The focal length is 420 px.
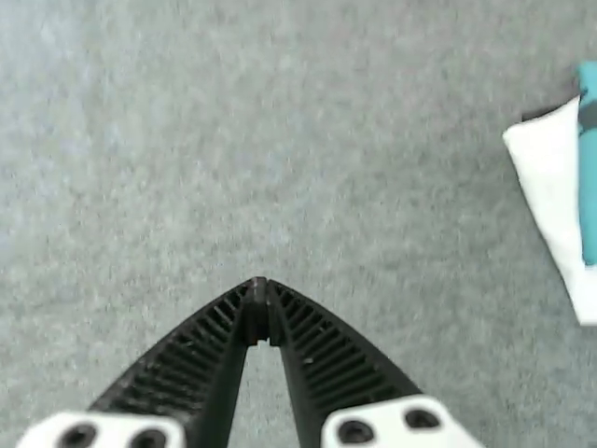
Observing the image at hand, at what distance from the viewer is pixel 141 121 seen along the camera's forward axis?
348 millimetres

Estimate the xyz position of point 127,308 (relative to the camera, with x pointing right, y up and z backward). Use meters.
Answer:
(-0.120, -0.065, -0.317)

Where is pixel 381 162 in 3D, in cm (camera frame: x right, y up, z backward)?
(7.4, 4.6, -34.0)

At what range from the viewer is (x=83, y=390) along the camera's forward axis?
30.5 cm

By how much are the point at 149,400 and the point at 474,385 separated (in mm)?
288

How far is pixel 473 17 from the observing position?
368 millimetres

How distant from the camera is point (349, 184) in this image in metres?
0.337

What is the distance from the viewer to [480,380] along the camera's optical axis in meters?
0.306

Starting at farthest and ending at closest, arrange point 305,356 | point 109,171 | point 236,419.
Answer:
point 109,171 → point 236,419 → point 305,356

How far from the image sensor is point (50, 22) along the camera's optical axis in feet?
1.204

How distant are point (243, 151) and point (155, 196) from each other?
78 mm

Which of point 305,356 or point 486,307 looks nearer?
point 305,356

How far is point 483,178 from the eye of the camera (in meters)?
0.337

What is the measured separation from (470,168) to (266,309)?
10.82 inches

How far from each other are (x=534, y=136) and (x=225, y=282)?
25.6 cm

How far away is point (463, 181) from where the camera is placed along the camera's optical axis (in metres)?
0.337

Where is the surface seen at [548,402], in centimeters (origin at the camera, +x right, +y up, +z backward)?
(18.6, -13.1, -30.4)

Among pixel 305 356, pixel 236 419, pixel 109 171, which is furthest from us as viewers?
pixel 109 171

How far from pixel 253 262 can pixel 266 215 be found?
1.52 inches

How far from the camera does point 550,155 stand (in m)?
0.308

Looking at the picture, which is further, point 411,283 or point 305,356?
point 411,283

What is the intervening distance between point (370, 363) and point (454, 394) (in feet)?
0.835
